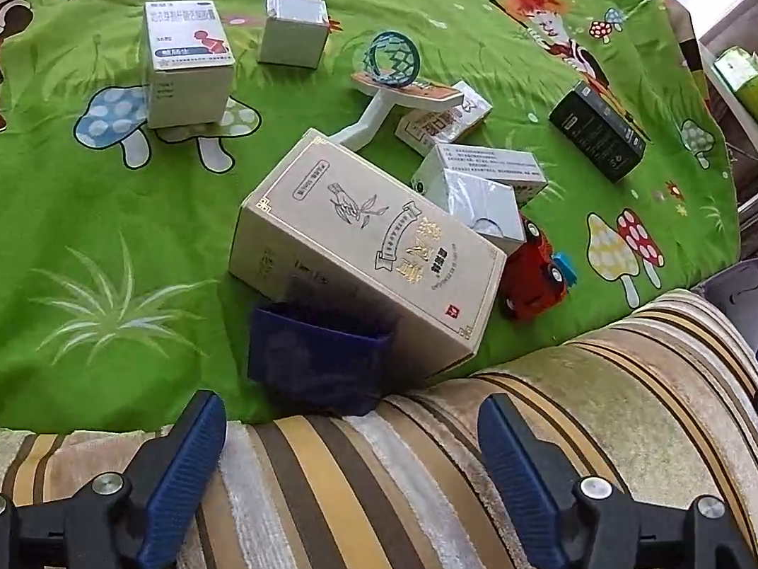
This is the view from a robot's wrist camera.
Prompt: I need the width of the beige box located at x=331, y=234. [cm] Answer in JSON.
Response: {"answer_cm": 5.5}

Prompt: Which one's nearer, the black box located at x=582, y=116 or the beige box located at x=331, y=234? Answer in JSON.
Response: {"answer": "beige box"}

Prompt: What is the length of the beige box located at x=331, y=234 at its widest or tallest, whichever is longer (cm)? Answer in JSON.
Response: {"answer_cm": 9.5}

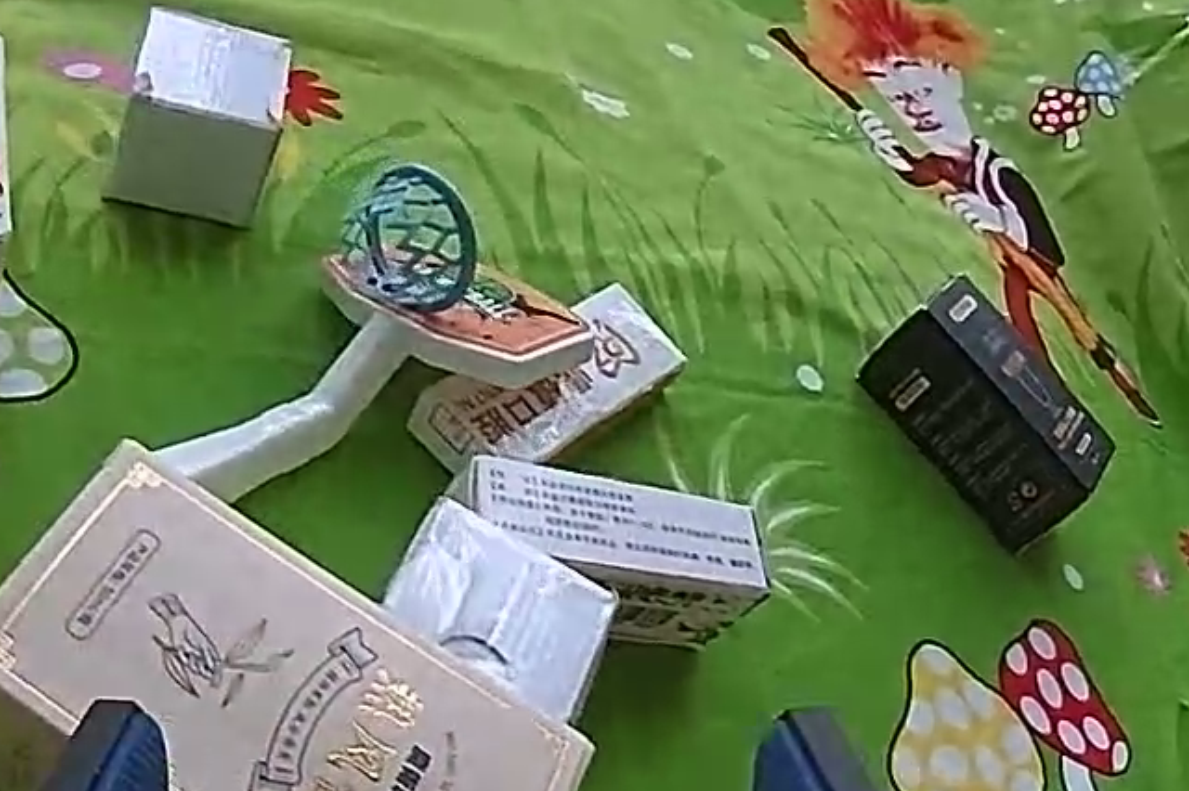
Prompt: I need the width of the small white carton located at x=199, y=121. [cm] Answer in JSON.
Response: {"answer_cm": 3.8}

